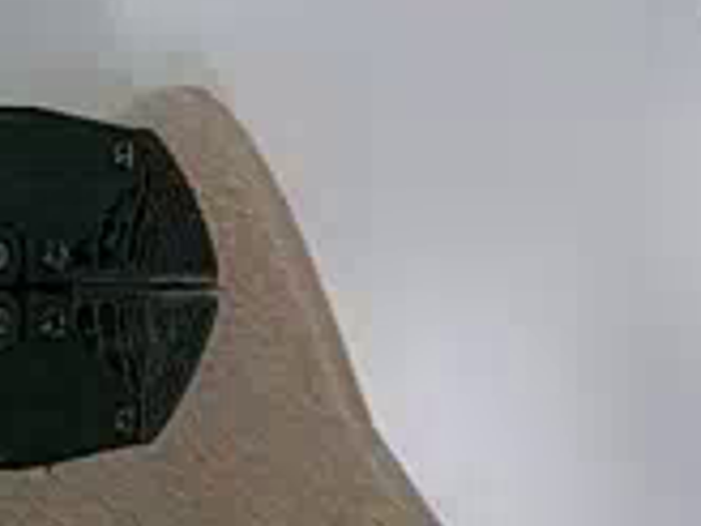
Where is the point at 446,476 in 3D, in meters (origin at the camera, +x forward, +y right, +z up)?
(0.334, 0.035, -0.078)

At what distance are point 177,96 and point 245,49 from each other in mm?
28

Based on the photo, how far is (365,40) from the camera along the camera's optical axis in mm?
315

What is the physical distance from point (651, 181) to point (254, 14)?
21.2cm

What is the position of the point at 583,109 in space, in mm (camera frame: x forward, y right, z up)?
(385, 99, 66)

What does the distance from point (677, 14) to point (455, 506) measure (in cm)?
25.7

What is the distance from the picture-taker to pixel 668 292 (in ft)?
1.38

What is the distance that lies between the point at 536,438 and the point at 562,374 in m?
0.03

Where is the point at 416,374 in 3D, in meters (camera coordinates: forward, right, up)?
(0.327, 0.024, -0.039)

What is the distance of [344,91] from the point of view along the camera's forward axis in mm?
310

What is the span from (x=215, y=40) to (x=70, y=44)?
42mm

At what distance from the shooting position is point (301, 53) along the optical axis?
0.30 m

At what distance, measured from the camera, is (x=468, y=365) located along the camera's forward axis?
343 millimetres

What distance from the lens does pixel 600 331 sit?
1.281 feet

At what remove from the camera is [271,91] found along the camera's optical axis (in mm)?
292

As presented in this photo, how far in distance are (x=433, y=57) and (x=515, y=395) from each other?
132 millimetres

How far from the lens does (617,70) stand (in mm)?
398

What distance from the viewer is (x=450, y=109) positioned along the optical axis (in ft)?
1.11
